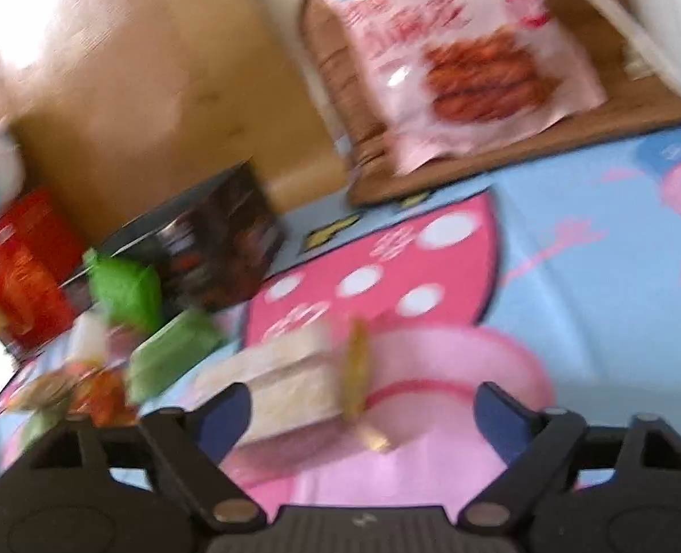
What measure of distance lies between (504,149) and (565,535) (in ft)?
0.973

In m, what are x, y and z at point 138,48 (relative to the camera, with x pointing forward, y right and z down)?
(0.420, -0.246, -0.275)

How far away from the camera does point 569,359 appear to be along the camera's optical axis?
5.38 inches

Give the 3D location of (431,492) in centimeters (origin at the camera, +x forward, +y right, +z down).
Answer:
(12.5, 2.9, 7.1)

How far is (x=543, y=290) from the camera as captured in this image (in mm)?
169

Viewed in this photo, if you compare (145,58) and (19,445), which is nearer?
(19,445)

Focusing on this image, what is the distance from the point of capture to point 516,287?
6.98 inches

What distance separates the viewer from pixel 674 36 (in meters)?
0.305

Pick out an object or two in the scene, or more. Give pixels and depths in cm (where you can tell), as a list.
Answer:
- brown cushion [572, 110]: 29.9 cm
- pink snack bag [452, 42]: 31.8 cm
- clear cake packet [293, 379]

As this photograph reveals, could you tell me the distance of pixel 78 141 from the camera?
49.6cm

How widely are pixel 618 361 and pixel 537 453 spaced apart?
3.23 inches

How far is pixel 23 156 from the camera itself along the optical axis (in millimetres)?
510

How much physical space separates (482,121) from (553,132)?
0.251 feet

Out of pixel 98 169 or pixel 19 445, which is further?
pixel 98 169

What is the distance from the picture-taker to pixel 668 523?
4.1 cm

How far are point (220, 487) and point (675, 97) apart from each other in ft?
1.352

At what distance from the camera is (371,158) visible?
41.8cm
